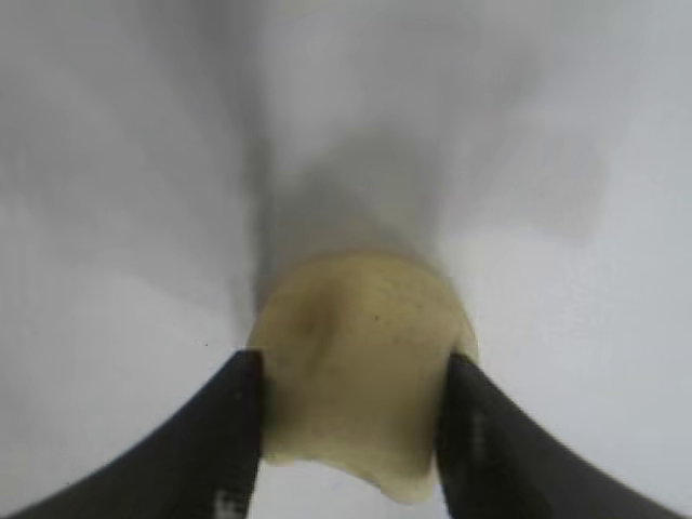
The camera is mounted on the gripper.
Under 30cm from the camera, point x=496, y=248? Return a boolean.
True

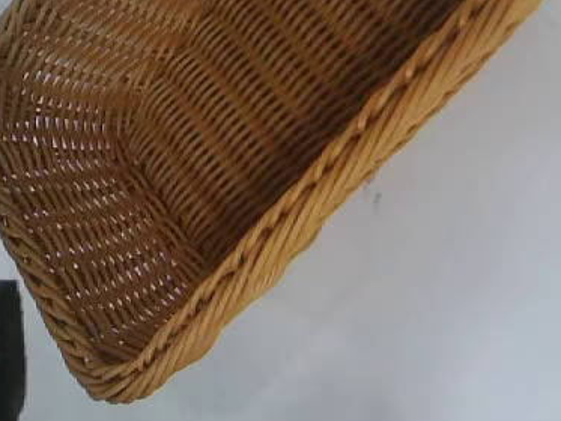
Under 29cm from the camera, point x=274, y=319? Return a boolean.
False

